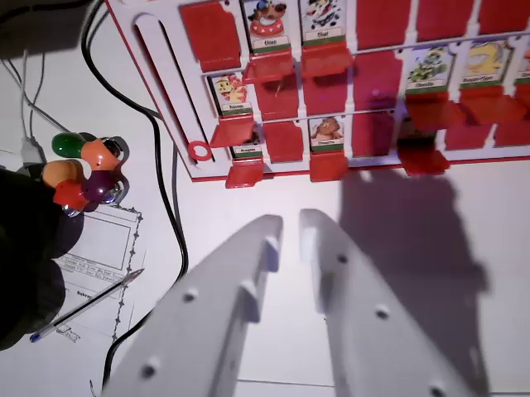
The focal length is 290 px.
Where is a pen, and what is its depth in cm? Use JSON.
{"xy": [46, 330], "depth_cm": 28.6}
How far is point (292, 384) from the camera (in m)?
0.240
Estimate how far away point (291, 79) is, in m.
0.182
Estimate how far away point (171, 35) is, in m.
0.169
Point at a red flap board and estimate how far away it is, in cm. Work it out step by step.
Position in the image: (210, 26)
Edge pixels: (189, 40), (236, 31)
Span in the image = sqrt((236 - 189)^2 + (40 - 31)^2) = 48 px
Physical span ≈ 2.9 cm
Distance = focal length * physical span / span in the image = 290 * 2.9 / 48 = 17.5 cm
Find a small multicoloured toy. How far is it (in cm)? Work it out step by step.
Position in the image: (76, 190)
Edge pixels: (42, 174), (118, 174)
Span in the image = 118 - 42 = 76 px
Physical span ≈ 6.8 cm
Distance = focal length * physical span / span in the image = 290 * 6.8 / 76 = 25.9 cm
